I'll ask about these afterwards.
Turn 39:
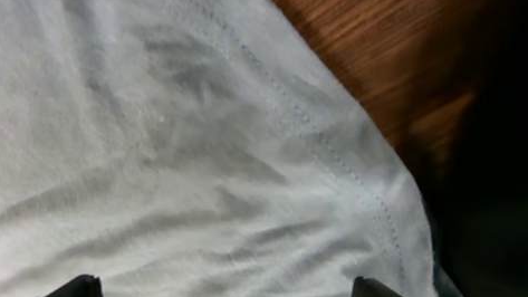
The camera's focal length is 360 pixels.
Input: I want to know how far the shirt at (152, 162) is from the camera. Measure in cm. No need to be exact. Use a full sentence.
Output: The range from the camera to the shirt at (152, 162) is 14cm.
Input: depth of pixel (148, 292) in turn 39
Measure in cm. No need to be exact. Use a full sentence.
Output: Pixel (148, 292) in turn 39 sits 18cm from the camera.
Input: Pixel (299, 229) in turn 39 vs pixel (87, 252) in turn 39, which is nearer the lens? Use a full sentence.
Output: Checking pixel (299, 229) in turn 39 against pixel (87, 252) in turn 39, the one with less depth is pixel (299, 229) in turn 39.
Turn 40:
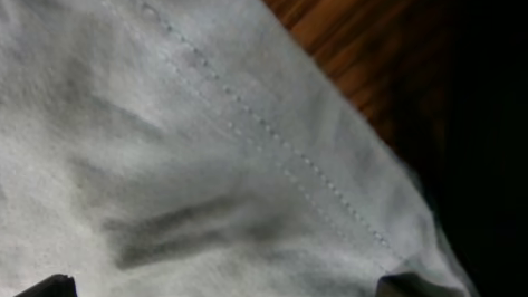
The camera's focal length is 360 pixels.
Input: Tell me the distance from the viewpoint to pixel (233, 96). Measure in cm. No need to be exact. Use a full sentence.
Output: Looking through the camera, pixel (233, 96) is about 8cm away.
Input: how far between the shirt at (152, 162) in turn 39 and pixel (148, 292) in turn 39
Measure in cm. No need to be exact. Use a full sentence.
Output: Between the shirt at (152, 162) in turn 39 and pixel (148, 292) in turn 39, the distance is 8cm.
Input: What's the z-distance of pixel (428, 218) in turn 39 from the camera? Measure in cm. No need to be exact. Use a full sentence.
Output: The distance from the camera to pixel (428, 218) in turn 39 is 13cm.
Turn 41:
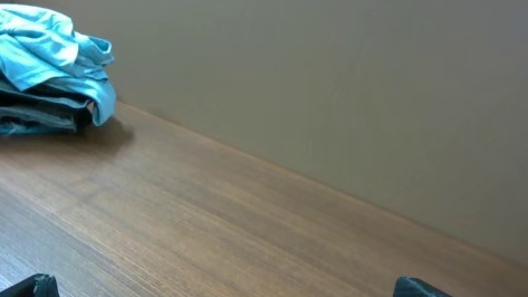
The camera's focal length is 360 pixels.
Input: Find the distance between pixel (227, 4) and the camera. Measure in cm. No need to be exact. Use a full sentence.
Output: Pixel (227, 4) appears at a camera distance of 64cm.
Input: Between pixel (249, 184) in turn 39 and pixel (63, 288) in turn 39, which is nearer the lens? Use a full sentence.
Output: Out of pixel (63, 288) in turn 39 and pixel (249, 184) in turn 39, closest to the camera is pixel (63, 288) in turn 39.
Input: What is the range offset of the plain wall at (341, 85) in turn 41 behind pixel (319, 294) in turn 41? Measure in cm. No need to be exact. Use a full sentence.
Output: With pixel (319, 294) in turn 41 set to zero depth, the plain wall at (341, 85) in turn 41 sits at 21cm.
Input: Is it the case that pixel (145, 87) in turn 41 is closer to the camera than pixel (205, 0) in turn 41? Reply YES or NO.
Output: NO
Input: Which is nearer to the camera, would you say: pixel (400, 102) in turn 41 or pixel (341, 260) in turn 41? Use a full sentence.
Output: When pixel (400, 102) in turn 41 and pixel (341, 260) in turn 41 are compared by distance to the camera, the closer is pixel (341, 260) in turn 41.
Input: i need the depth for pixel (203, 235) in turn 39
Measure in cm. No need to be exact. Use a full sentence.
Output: Seen from the camera, pixel (203, 235) in turn 39 lies at a depth of 15cm.
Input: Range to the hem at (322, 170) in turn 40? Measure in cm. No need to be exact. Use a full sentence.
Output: Relative to the camera, the hem at (322, 170) in turn 40 sits at a depth of 8cm.
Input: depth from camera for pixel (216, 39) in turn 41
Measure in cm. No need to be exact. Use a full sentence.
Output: The distance between the lens and pixel (216, 39) in turn 41 is 67cm.
